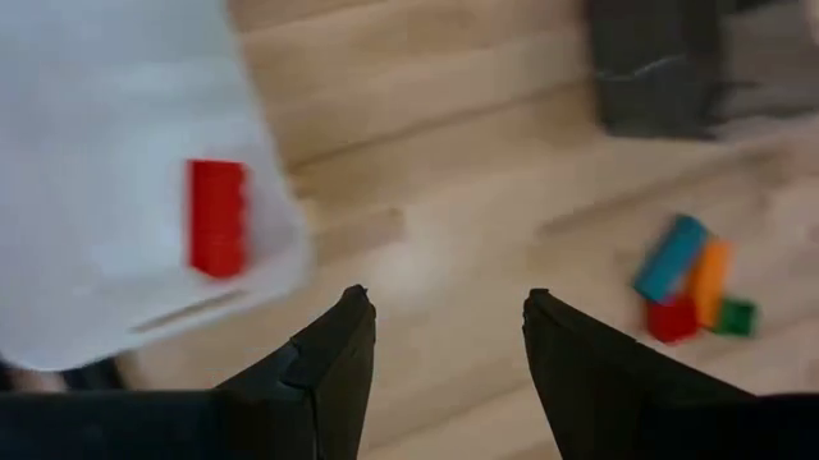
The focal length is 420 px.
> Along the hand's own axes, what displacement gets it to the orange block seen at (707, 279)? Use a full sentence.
The fingertips will meet the orange block seen at (707, 279) after a gripper-frame move of 23 cm right, 10 cm down and 21 cm forward.
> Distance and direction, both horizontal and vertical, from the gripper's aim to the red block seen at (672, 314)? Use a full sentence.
The sideways and vertical offset from the gripper's axis to the red block seen at (672, 314) is 20 cm right and 12 cm down.
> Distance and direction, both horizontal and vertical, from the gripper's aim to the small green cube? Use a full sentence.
The sideways and vertical offset from the gripper's axis to the small green cube is 26 cm right and 12 cm down.
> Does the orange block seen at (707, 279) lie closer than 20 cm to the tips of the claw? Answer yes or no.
No.
